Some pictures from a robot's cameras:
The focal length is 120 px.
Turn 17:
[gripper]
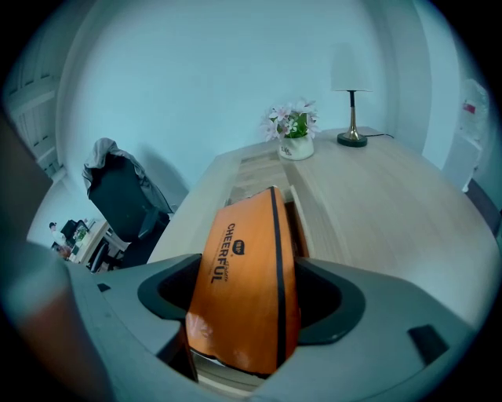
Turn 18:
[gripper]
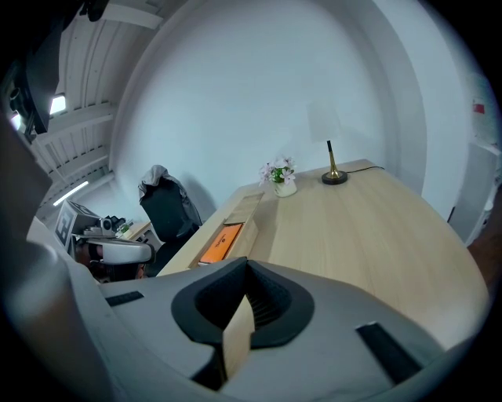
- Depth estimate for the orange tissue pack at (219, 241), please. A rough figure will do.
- 326 mm
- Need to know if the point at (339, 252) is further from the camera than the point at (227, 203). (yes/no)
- no
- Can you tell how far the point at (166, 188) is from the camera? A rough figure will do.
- 1026 mm
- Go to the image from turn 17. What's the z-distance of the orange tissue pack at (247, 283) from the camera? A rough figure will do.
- 74 mm
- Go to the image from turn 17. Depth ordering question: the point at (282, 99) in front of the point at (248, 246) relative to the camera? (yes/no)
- no
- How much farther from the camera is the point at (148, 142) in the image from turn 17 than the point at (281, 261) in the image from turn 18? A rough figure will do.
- 426 mm
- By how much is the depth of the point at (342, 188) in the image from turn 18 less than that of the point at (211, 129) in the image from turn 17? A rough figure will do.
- 202 mm
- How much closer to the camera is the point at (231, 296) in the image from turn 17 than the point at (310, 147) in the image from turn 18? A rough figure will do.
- 635 mm
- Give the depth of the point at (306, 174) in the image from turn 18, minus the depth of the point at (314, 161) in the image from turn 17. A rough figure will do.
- 383 mm
